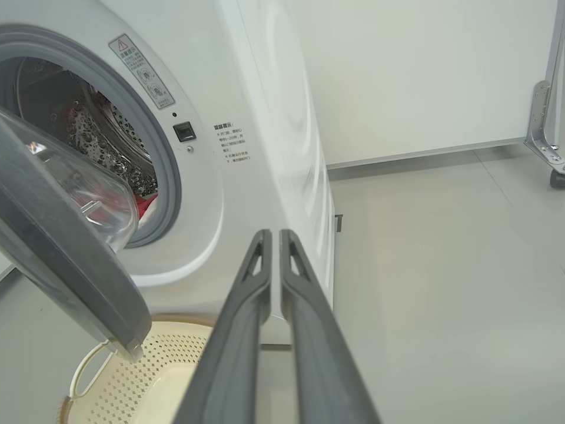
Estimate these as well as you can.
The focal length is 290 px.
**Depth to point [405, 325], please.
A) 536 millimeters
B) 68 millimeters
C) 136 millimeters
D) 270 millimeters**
A) 536 millimeters

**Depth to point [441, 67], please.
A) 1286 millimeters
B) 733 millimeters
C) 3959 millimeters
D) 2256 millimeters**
B) 733 millimeters

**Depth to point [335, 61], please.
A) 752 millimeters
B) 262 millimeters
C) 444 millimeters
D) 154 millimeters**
A) 752 millimeters

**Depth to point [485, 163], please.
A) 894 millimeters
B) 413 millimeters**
A) 894 millimeters

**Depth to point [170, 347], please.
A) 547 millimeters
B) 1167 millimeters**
A) 547 millimeters

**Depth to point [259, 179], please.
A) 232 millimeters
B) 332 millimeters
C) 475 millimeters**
B) 332 millimeters

